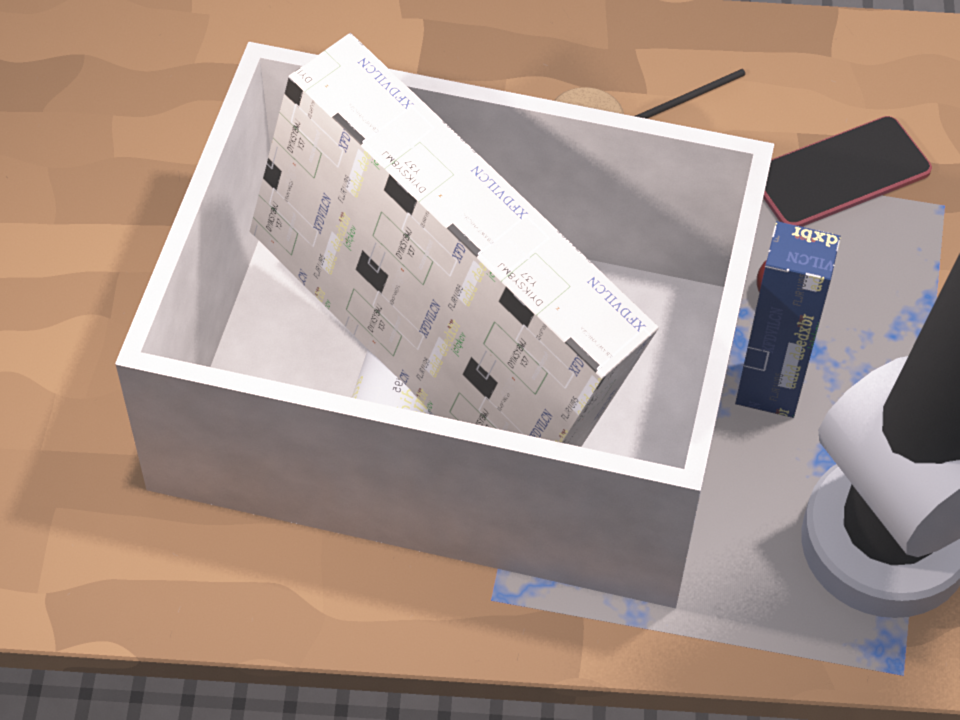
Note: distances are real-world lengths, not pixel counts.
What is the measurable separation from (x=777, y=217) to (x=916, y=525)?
0.394 m

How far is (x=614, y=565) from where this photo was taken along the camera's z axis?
4.692 feet

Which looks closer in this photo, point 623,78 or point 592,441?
point 592,441

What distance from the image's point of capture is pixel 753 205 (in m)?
1.449

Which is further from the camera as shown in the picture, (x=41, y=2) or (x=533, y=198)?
(x=41, y=2)

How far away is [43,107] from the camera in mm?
1713

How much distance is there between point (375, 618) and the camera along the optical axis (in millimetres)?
1454

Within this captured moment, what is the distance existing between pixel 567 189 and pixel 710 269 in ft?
0.442

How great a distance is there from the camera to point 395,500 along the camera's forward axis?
56.27 inches

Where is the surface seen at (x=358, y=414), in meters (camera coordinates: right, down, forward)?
(-0.081, 0.036, 1.348)

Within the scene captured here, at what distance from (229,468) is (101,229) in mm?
295

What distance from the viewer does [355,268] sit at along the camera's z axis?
4.704 ft

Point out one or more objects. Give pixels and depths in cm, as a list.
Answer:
- box (787, 318): 145.0 cm

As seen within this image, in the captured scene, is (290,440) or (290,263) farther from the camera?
(290,263)

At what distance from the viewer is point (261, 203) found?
1476 mm

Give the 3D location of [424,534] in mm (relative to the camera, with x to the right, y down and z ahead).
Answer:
(-40, 125, 1460)

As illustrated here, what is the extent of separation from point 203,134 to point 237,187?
18.1cm

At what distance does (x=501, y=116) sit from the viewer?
59.43 inches
